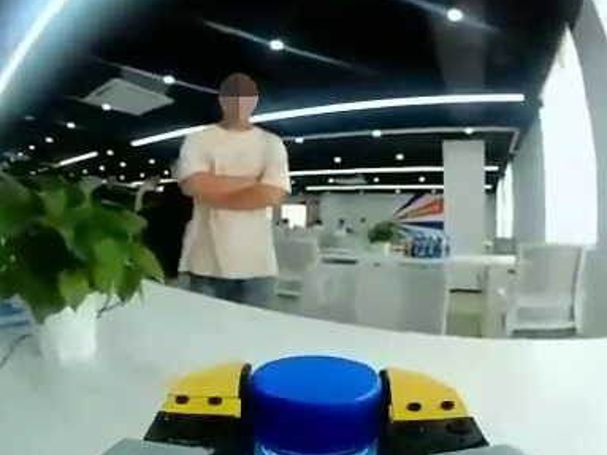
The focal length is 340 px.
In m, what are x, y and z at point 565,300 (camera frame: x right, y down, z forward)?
(1.480, 0.450, 1.456)

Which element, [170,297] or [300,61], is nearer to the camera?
[170,297]

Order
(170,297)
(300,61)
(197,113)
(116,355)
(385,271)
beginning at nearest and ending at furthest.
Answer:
(116,355) → (385,271) → (170,297) → (300,61) → (197,113)

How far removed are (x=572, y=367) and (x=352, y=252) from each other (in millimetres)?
2882

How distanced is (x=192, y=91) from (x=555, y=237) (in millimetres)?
4303

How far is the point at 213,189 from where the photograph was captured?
1.19 m

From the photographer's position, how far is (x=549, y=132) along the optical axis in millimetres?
2872

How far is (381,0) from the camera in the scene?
7.221 feet

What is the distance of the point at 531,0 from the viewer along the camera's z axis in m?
1.78

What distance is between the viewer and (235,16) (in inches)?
97.24

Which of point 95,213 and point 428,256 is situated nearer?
point 95,213

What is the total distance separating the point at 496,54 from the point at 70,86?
4.98 meters

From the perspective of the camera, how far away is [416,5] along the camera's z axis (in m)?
2.19

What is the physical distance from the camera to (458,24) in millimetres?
2307

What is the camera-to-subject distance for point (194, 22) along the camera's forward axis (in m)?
2.51

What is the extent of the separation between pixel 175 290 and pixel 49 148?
17.437 feet

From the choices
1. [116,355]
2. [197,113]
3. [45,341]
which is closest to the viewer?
[45,341]

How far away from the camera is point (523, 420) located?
0.34 meters

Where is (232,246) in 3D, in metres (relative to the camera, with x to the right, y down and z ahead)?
(-0.272, 0.074, 1.262)

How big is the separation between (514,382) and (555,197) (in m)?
3.14

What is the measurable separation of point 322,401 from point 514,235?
5359 mm

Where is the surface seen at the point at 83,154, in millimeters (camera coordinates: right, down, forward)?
(-3945, -1220, 4942)

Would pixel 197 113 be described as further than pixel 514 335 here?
Yes
